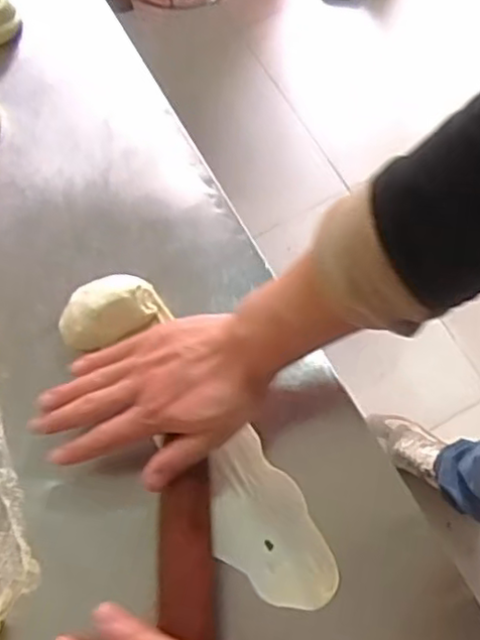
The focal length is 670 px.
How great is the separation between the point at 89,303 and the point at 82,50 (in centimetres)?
31.6

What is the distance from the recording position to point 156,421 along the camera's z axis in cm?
50.5

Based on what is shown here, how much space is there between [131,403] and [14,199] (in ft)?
0.914

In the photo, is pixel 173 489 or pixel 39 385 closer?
pixel 173 489

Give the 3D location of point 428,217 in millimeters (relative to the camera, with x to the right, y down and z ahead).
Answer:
(104, -56, 359)

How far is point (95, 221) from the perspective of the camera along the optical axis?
25.91 inches

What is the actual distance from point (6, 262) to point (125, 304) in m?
0.148

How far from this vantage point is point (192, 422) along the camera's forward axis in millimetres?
496

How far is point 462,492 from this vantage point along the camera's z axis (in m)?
1.170

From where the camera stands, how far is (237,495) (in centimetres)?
53.6

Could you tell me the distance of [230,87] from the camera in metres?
1.878

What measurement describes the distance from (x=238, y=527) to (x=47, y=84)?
0.489 m

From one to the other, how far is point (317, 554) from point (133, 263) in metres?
0.306

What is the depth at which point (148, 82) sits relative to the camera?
27.91 inches

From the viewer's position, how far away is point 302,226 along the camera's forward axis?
5.265ft

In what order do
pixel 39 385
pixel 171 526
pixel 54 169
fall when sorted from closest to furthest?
pixel 171 526
pixel 39 385
pixel 54 169

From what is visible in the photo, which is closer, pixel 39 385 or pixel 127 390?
pixel 127 390

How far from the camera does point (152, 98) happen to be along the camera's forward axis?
2.303 ft

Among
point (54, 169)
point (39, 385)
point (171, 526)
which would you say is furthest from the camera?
point (54, 169)

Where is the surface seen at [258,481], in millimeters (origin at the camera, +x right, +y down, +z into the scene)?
(17, 131, 542)

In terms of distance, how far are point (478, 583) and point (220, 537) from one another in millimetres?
900

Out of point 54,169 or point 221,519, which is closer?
point 221,519

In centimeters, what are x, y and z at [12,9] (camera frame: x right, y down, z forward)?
(-23.9, -33.1, 75.3)
